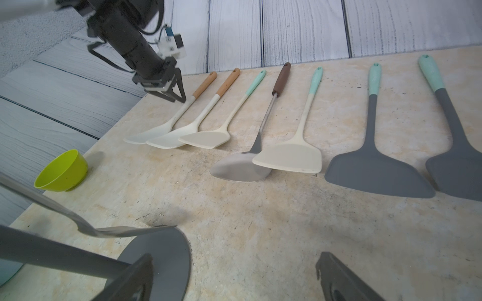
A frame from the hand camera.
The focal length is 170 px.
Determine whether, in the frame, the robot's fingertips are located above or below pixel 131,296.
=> above
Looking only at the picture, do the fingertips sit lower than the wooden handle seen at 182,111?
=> yes
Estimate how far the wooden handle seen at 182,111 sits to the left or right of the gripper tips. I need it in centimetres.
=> left by 16.0 centimetres
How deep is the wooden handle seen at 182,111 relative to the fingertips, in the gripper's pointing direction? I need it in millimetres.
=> 419 millimetres
